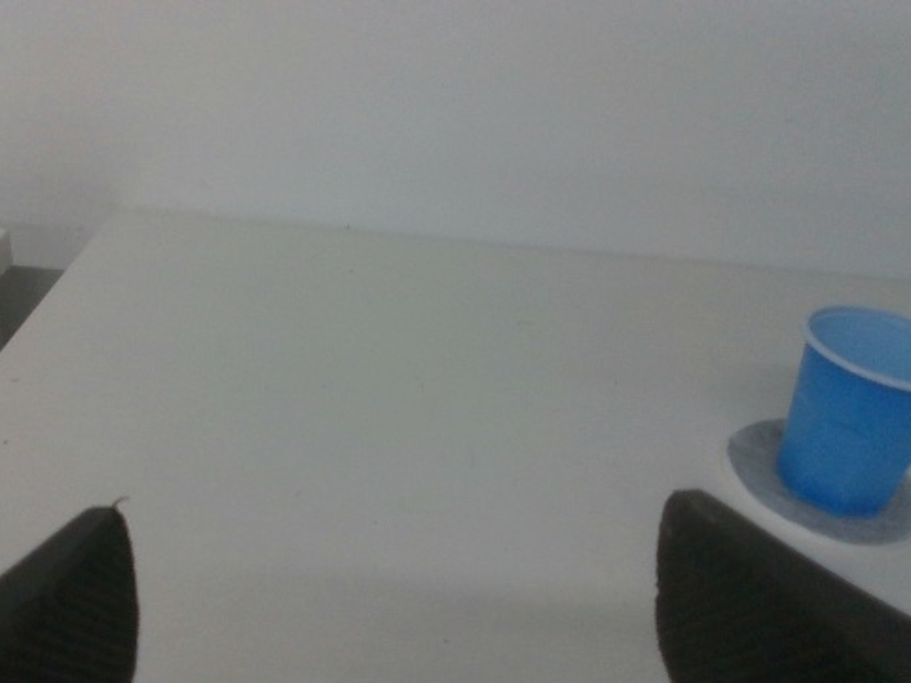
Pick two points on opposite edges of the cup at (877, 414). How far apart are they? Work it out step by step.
Real size: about 9.2 cm
Opposite edges: (856, 515), (898, 315)
Size in pixels = sqrt((898 - 856)^2 + (515 - 315)^2) = 204 px
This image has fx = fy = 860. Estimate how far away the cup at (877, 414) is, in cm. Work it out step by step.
Distance = focal length * real size / size in pixels = 860 * 9.2 / 204 = 38.8 cm
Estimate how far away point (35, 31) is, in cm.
57.2
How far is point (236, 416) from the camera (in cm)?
42.5
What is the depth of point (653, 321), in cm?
54.4
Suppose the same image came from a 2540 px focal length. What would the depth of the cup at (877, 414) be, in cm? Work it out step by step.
Distance = focal length * real size / size in pixels = 2540 * 9.2 / 204 = 114.5 cm
